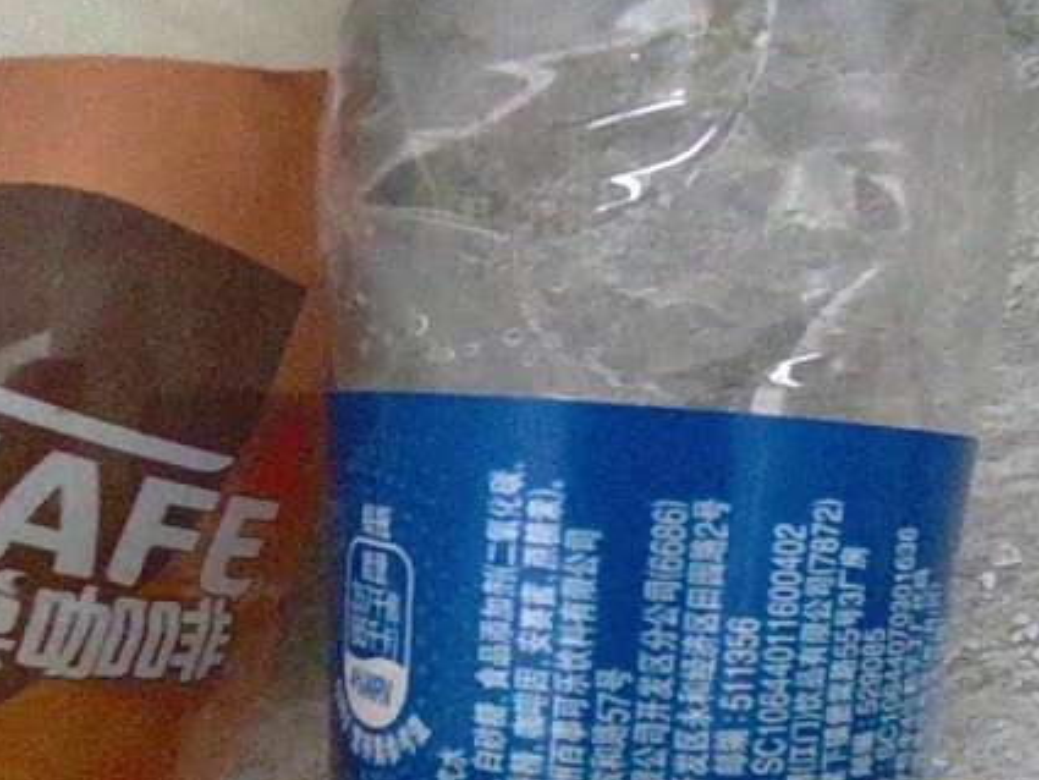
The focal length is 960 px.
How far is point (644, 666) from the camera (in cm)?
6.1
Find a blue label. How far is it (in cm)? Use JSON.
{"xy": [639, 632], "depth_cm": 6.1}
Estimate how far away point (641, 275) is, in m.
0.063
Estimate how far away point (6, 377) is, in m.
0.071
